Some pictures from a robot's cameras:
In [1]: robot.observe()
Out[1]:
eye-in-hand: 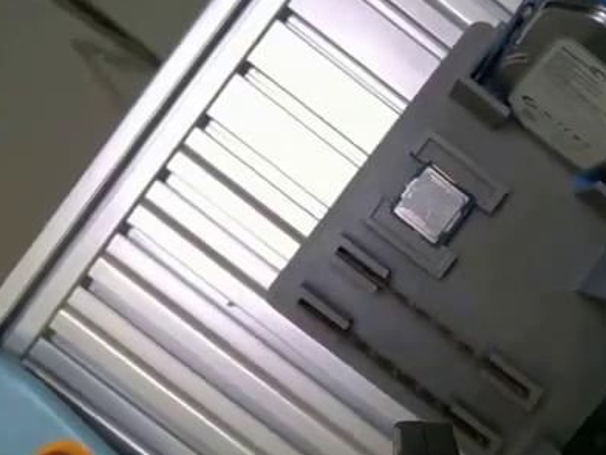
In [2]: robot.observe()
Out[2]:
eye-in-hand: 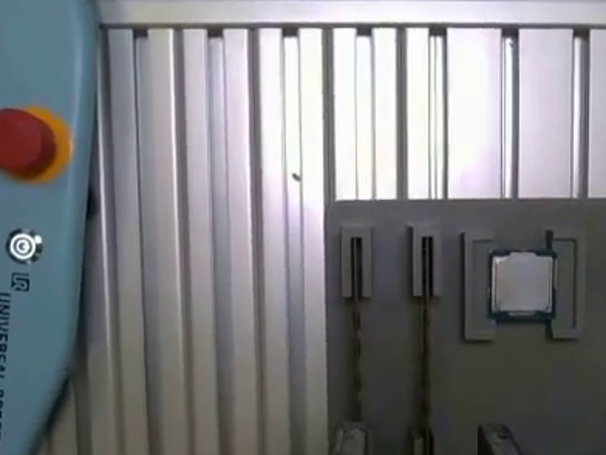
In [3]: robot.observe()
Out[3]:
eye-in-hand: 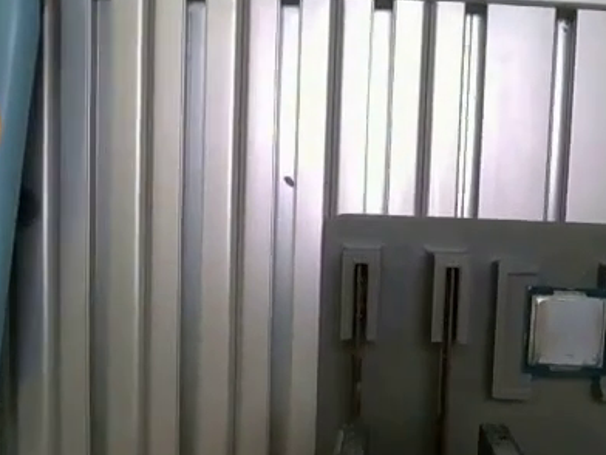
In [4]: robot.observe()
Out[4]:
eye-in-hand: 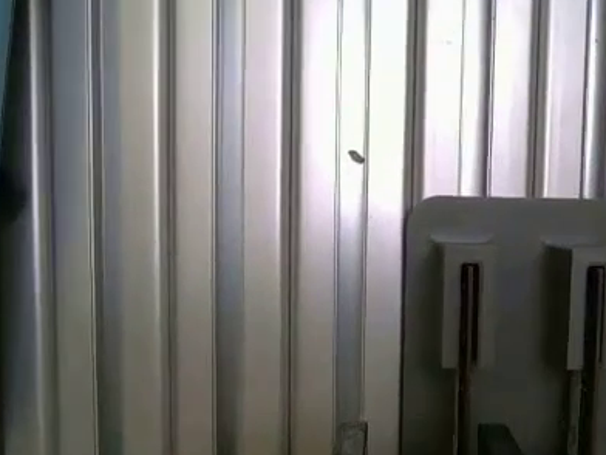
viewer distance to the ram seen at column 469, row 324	17 cm
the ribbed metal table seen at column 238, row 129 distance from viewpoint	20 cm
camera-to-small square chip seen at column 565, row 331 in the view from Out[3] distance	24 cm
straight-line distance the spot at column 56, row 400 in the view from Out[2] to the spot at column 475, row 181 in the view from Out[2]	25 cm
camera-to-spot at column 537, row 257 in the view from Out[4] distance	18 cm
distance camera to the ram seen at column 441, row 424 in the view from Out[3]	25 cm
